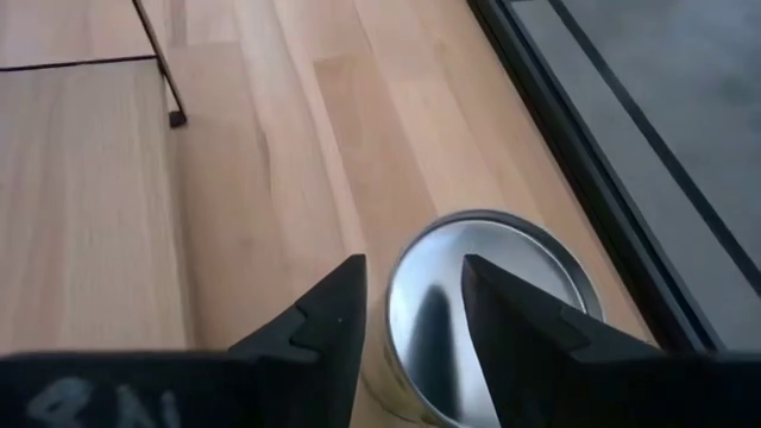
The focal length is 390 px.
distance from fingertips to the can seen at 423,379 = 0.027 metres.
